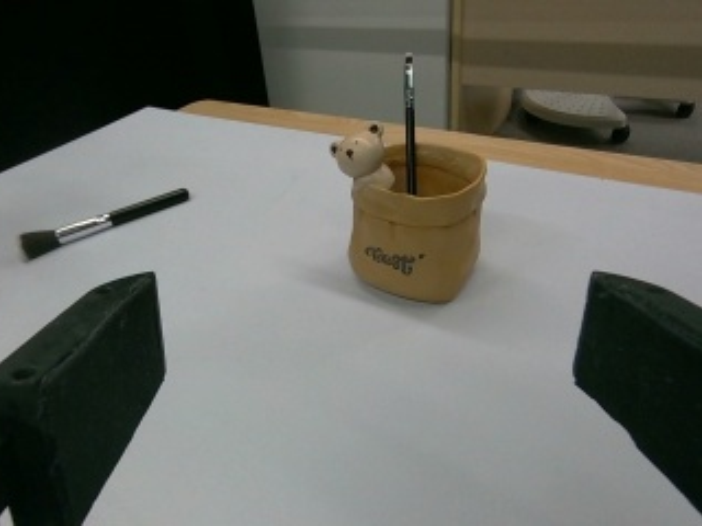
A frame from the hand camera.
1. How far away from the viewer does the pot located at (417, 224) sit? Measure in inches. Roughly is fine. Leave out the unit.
10
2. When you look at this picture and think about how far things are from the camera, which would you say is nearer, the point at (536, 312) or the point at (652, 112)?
point at (536, 312)
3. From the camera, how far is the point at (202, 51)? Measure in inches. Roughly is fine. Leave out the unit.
58
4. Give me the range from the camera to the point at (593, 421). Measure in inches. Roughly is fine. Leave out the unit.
9
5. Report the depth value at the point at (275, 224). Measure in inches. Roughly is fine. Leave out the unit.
15
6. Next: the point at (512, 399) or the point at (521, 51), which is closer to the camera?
point at (512, 399)
